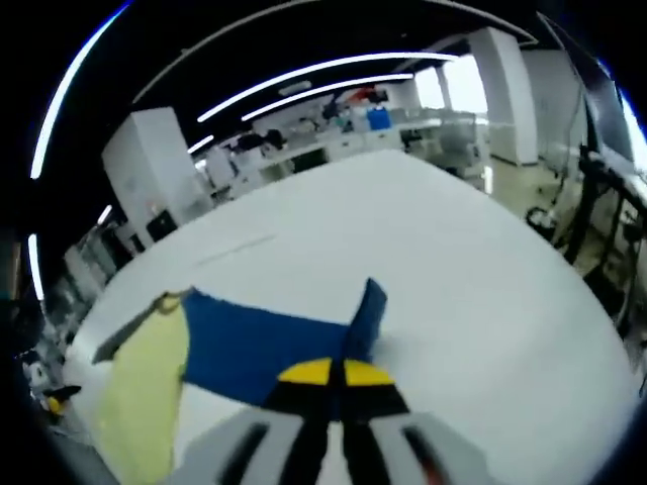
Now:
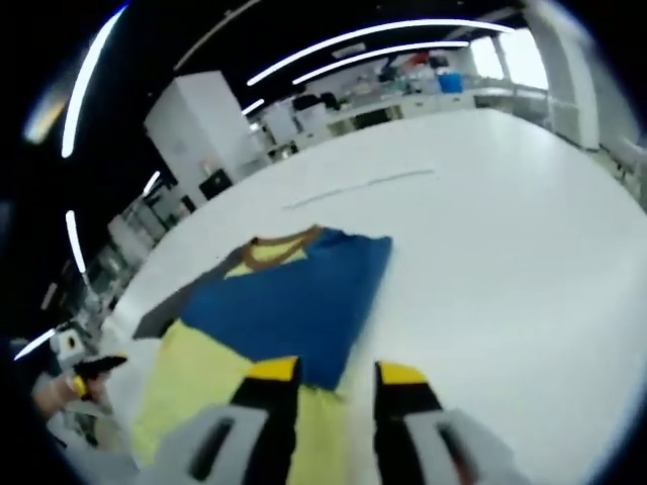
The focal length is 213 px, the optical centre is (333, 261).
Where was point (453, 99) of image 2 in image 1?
[379, 136]
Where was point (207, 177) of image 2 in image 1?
[154, 217]
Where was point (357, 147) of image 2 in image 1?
[253, 208]
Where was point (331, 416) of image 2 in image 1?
[171, 386]
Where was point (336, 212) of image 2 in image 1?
[208, 275]
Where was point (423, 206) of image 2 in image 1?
[247, 273]
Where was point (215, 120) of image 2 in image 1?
[163, 160]
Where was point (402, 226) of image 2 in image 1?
[229, 289]
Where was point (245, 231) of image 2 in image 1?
[164, 284]
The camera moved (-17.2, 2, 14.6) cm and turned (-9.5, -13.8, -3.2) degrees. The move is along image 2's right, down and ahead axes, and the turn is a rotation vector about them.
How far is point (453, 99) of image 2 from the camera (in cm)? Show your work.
Match in image 1: (379, 136)
Lens distortion: too large to triangulate
Estimated depth ≈ 136.3 cm
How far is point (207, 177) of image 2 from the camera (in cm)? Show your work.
Match in image 1: (154, 217)
Lens distortion: too large to triangulate
Estimated depth ≈ 225.7 cm
